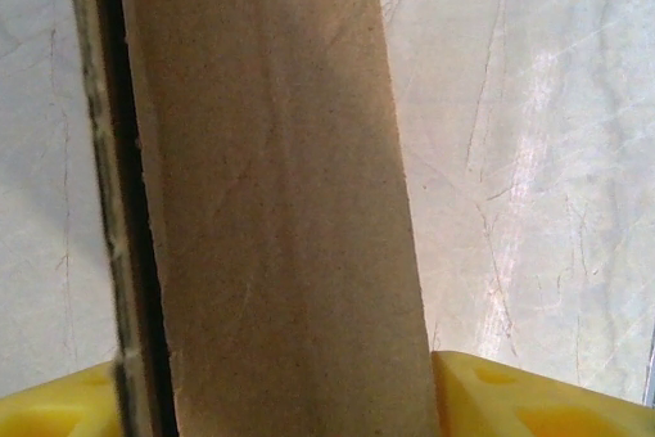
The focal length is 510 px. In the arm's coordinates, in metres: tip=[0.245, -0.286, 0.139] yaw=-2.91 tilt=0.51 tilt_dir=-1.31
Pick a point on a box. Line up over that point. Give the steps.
Box: pixel (276, 373)
Where the gripper would land: (297, 380)
Error right in the image ≈ -0.002 m
Error up in the image ≈ 0.009 m
Image right, in the arm's axes = (cos(yaw), sin(yaw)) = (cos(-2.91), sin(-2.91)) = (-0.973, -0.230)
Image up, in the arm's axes = (-sin(yaw), cos(yaw)) = (0.230, -0.973)
Move = error right * image right + error up * image up = -0.002 * (-0.973, -0.230) + 0.009 * (0.230, -0.973) = (0.004, -0.008) m
New position = tip + move = (0.245, -0.286) + (0.004, -0.008) = (0.249, -0.294) m
Length of the move = sqrt(0.004^2 + (-0.008)^2) = 0.009 m
Lined up before the move (within 0.02 m)? 0.009 < 0.02, so yes
